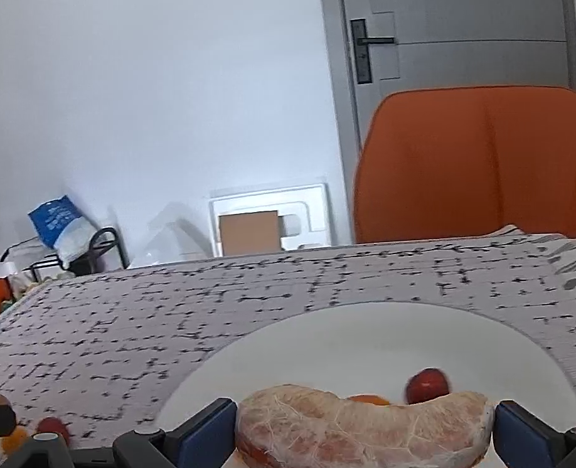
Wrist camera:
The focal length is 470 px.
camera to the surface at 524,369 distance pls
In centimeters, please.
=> The depth is 20.6 cm.
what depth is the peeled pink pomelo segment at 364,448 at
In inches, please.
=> I'd say 3.9 in.
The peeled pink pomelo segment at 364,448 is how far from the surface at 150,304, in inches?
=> Just about 15.0 in.
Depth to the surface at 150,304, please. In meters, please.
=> It's 0.448 m away.
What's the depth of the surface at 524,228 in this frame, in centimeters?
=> The camera is 68.1 cm from the surface at 524,228.
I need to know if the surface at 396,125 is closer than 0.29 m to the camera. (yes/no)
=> no
